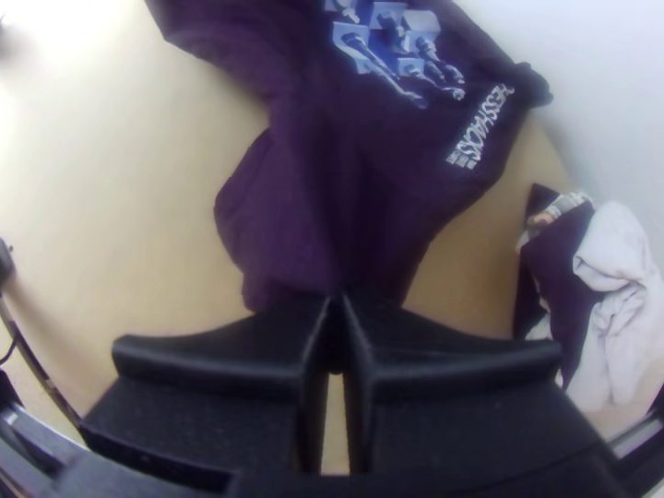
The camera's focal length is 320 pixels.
**Question:** In terms of depth, which comes first from the camera: the surface at (101, 113) or the surface at (512, 176)?
**Answer:** the surface at (101, 113)

**Question:** Which one is farther, camera-wise: the surface at (529, 185) or the surface at (182, 96)?
**Answer:** the surface at (529, 185)

**Question:** What's the depth of the surface at (132, 257) in this frame? Measure in cm.
**Answer:** 24.7 centimetres

**Question:** Camera-wise, the surface at (232, 164) or the surface at (513, 262), which is closer?
**Answer:** the surface at (232, 164)

